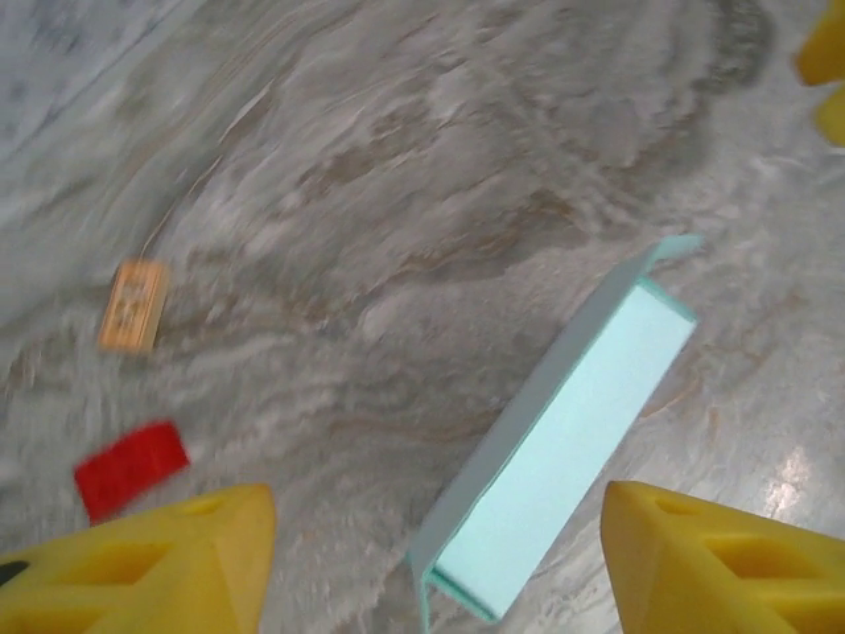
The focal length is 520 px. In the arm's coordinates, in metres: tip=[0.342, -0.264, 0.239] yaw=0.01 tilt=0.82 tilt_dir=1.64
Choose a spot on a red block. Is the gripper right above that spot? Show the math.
Red block: pixel (145, 456)
Going straight down, the gripper lands at: (454, 515)
Gap right in the picture ≈ -0.183 m
Gap up in the picture ≈ 0.032 m
Picture right, in the arm's axes = (cos(yaw), sin(yaw)) = (cos(0.01), sin(0.01)) = (1.000, 0.010)
Picture up, in the arm's axes = (-sin(yaw), cos(yaw)) = (-0.010, 1.000)
Move = gap right · picture right + gap up · picture up = -0.183 · (1.000, 0.010) + 0.032 · (-0.010, 1.000) = (-0.183, 0.030) m
New position = tip + move = (0.342, -0.264) + (-0.183, 0.030) = (0.159, -0.234) m
Length of the move = √((-0.183)² + 0.030²) = 0.185 m
Lined up (within 0.02 m)? 0.185 ≥ 0.02, so no
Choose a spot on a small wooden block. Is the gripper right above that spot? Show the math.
Small wooden block: pixel (134, 313)
Going straight down, the gripper lands at: (454, 515)
Gap right in the picture ≈ -0.209 m
Gap up in the picture ≈ 0.122 m
Picture right, in the arm's axes = (cos(yaw), sin(yaw)) = (cos(0.01), sin(0.01)) = (1.000, 0.010)
Picture up, in the arm's axes = (-sin(yaw), cos(yaw)) = (-0.010, 1.000)
Move = gap right · picture right + gap up · picture up = -0.209 · (1.000, 0.010) + 0.122 · (-0.010, 1.000) = (-0.210, 0.120) m
New position = tip + move = (0.342, -0.264) + (-0.210, 0.120) = (0.132, -0.144) m
Length of the move = √((-0.210)² + 0.120²) = 0.242 m
Lined up (within 0.02 m)? 0.242 ≥ 0.02, so no
